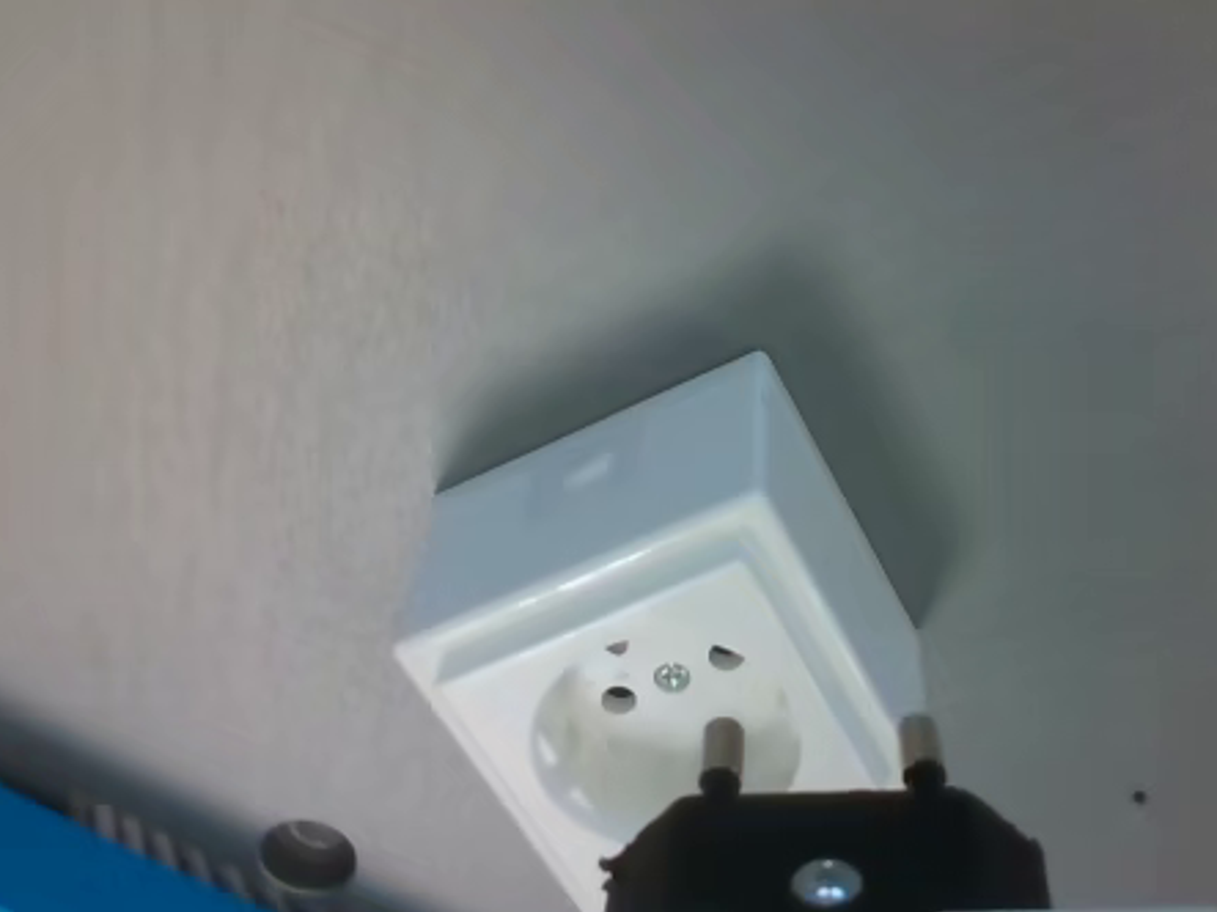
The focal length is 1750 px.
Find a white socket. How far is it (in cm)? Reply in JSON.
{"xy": [663, 572], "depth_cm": 24.5}
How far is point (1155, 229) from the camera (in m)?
0.27
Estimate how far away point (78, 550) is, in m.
0.30
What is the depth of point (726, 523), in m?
0.24
